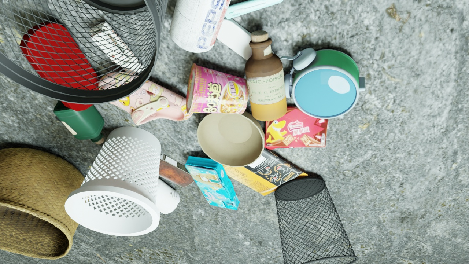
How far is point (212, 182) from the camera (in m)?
0.891
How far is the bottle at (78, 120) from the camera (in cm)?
75.0
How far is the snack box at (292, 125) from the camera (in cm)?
73.6
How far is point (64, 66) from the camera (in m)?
0.611
